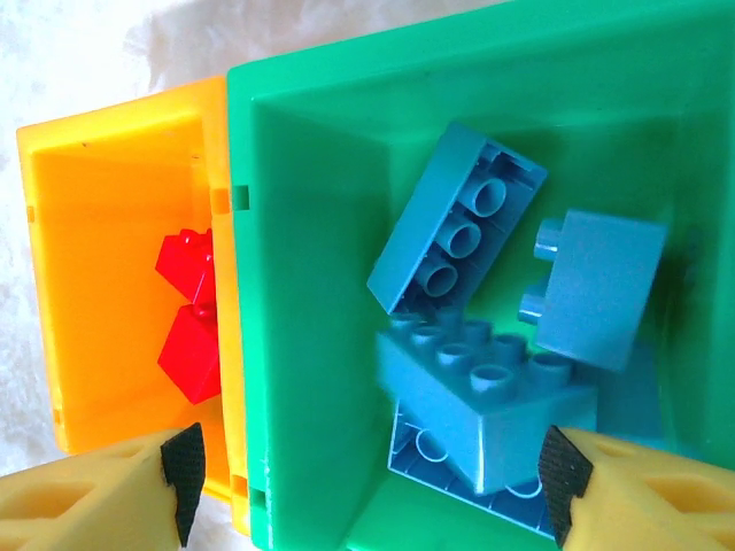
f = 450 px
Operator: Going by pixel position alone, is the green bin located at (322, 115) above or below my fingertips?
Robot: Above.
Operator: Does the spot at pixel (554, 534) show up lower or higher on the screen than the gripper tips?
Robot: Lower.
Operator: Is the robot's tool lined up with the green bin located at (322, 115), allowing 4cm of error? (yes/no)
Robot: No.
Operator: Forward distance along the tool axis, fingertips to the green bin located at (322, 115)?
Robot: 7.1cm.
